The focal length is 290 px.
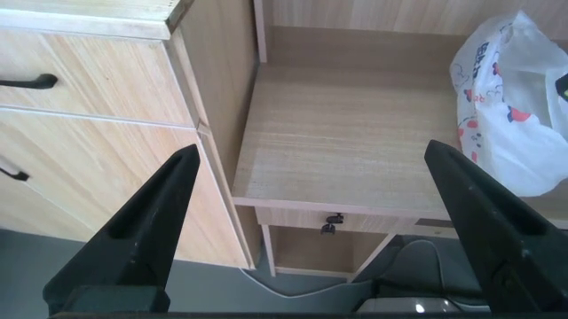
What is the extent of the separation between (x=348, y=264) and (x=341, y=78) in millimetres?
605

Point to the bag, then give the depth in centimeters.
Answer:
(506, 115), 36.2 centimeters

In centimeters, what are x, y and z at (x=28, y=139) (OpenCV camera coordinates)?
(-38.8, -3.7, 43.8)

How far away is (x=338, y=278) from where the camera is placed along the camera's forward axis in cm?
99.4

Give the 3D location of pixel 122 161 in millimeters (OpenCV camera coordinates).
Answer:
(-251, -3, 450)

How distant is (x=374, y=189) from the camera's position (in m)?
0.430

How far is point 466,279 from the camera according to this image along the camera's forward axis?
0.984m

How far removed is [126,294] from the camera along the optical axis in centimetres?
6.4

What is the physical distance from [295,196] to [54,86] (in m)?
0.321

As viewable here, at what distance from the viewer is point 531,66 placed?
49.7cm

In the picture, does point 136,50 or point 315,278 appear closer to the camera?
point 136,50

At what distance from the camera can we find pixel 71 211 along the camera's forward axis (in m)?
0.719

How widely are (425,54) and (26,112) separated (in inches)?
27.52

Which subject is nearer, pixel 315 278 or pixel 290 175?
pixel 290 175

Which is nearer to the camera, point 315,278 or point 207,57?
point 207,57

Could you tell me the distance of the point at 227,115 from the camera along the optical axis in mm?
446

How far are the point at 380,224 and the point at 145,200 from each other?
1.533ft

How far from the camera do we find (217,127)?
0.409 metres

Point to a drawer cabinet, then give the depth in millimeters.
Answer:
(89, 151), 439 millimeters
